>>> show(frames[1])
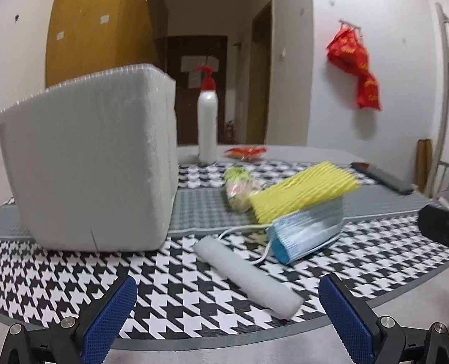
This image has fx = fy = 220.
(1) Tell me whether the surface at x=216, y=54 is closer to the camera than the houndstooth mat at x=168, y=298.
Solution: No.
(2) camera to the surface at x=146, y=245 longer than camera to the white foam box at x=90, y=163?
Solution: Yes.
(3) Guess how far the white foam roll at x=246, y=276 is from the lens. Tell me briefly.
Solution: Roughly 15.7 centimeters from the viewpoint.
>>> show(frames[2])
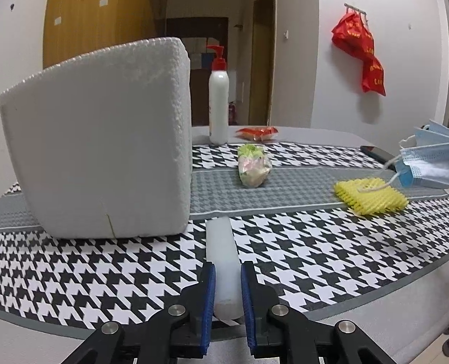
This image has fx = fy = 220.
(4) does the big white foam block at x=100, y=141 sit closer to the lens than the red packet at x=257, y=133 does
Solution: Yes.
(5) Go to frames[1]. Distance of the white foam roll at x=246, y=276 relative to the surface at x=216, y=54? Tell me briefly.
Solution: roughly 403.0 centimeters
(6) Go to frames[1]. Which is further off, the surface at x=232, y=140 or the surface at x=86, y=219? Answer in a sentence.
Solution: I think the surface at x=232, y=140.
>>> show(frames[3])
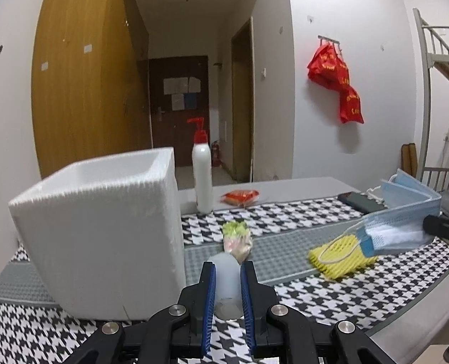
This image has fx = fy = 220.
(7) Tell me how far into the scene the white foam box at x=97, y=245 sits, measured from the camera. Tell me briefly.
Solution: 16.6 centimeters.
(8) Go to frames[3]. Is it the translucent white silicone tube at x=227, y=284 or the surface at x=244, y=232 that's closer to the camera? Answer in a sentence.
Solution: The translucent white silicone tube at x=227, y=284 sits closer.
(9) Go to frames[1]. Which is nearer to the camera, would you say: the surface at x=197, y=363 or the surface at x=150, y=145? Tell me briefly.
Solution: The surface at x=197, y=363, it seems.
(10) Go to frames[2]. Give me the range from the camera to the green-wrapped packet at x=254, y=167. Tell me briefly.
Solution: 26.9 centimeters or so.
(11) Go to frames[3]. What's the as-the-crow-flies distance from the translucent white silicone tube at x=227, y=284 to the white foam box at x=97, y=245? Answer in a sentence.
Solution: It's about 13.0 centimeters.
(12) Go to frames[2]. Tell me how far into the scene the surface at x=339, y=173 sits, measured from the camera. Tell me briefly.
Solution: Maybe 33.2 centimeters.
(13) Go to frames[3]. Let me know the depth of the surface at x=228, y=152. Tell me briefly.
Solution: Roughly 333.1 centimeters from the viewpoint.
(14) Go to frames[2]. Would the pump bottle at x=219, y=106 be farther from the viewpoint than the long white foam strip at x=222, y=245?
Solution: Yes.
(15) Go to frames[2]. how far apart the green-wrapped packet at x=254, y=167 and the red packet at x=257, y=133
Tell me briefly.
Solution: About 20.1 centimeters apart.
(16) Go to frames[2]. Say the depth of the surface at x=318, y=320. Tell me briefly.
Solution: Roughly 11.5 centimeters from the viewpoint.
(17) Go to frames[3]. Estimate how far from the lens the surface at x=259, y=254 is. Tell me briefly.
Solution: Looks like 32.5 centimeters.
